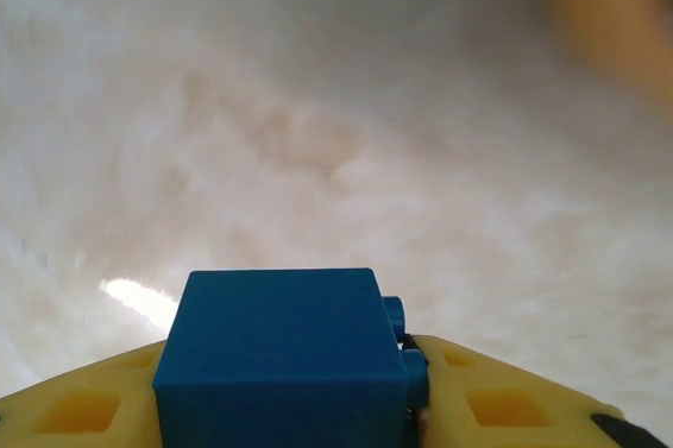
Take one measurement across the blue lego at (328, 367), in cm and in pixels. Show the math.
Actual size ~ 4.3 cm
Endpoints: (158, 367), (426, 367)
Size in the image = 426 - 158 = 268 px
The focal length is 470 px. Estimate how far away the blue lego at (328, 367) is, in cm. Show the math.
Depth = focal length * actual size / size in the image = 470 * 4.3 / 268 = 7.5 cm
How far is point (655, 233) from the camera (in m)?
0.18
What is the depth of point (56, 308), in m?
0.21
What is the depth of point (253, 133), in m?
0.19
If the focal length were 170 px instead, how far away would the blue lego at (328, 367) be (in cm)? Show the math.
Depth = focal length * actual size / size in the image = 170 * 4.3 / 268 = 2.7 cm
